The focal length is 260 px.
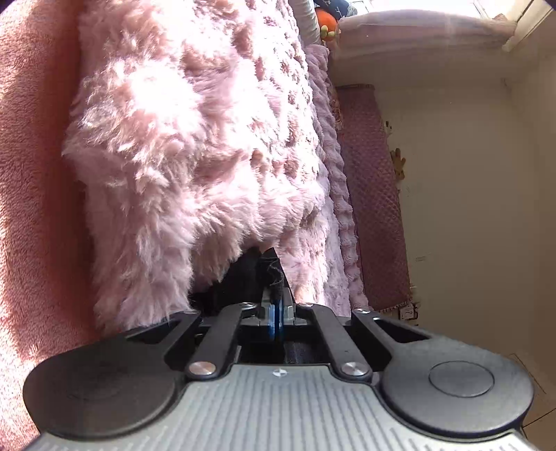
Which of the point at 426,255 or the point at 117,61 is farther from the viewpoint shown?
the point at 426,255

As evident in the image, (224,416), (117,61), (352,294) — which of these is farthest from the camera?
(352,294)

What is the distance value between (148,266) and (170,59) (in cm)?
10.1

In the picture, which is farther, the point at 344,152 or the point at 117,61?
the point at 344,152

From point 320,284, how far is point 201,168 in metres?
0.34

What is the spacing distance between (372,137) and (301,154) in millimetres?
1939

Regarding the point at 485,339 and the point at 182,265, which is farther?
the point at 485,339

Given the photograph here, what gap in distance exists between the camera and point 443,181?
2.13 m

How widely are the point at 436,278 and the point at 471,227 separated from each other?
2.107 ft

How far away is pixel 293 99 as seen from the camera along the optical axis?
0.42 m

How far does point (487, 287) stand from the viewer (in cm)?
208.1

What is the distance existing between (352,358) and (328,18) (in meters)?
1.72

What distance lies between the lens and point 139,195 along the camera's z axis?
8.9 centimetres

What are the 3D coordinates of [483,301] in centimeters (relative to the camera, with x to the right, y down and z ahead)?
(225.2, 78.0, 211.0)

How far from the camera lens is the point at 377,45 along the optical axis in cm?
125.4

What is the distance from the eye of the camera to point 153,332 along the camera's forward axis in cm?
8.1

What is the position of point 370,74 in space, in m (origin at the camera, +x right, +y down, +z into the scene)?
(0.748, -1.282, 1.744)

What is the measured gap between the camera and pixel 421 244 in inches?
89.68

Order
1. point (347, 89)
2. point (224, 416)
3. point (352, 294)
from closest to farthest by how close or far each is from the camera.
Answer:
point (224, 416) < point (352, 294) < point (347, 89)

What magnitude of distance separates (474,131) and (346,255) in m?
2.27

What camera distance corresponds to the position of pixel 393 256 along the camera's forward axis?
2123 mm

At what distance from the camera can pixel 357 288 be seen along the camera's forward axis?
100.2 cm

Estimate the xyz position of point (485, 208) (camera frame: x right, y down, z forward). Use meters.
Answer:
(2.111, -0.230, 2.010)
